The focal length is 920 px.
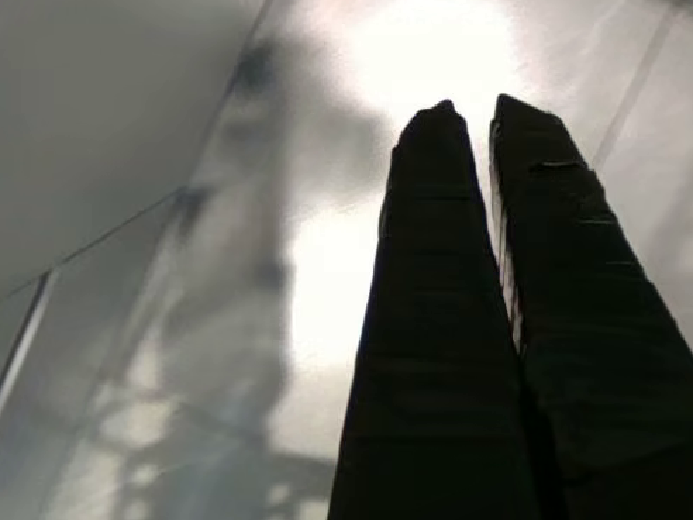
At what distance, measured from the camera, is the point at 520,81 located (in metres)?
0.920

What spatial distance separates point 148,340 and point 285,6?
37.9 cm

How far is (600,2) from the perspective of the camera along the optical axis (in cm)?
90.3

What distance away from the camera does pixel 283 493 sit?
1.037 meters

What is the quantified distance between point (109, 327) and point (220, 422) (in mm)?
179

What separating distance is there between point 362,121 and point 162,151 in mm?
262

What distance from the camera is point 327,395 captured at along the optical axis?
3.296ft

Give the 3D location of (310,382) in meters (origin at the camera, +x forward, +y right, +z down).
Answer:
(1.006, -0.038, 0.130)

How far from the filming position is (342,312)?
3.223 feet

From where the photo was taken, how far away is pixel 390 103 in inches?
36.71

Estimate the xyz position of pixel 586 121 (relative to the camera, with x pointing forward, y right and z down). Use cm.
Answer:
(92.4, 24.7, -14.3)

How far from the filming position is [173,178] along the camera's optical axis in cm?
85.4

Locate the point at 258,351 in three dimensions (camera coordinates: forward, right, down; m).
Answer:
(0.998, -0.093, 0.096)

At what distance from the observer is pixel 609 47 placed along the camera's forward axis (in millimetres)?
912

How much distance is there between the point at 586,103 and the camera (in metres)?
0.925
